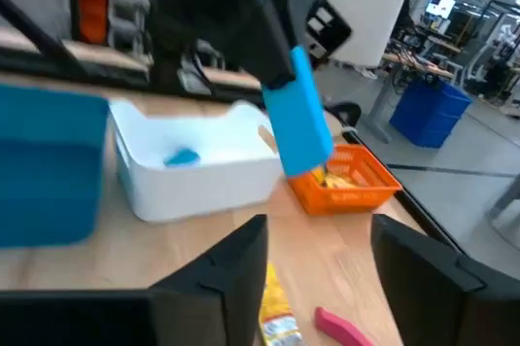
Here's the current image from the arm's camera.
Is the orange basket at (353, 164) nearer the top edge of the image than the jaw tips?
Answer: Yes.
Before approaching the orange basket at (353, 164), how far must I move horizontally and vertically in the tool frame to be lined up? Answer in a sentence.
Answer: To center the orange basket at (353, 164) on the tool axis, the gripper moves 9.8 centimetres right and 12.3 centimetres down.
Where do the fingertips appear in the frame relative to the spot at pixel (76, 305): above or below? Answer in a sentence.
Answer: The fingertips appear above the spot at pixel (76, 305) in the frame.
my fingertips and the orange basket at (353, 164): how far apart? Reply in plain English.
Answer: Straight-line range from the fingertips to the orange basket at (353, 164): 44.4 centimetres.
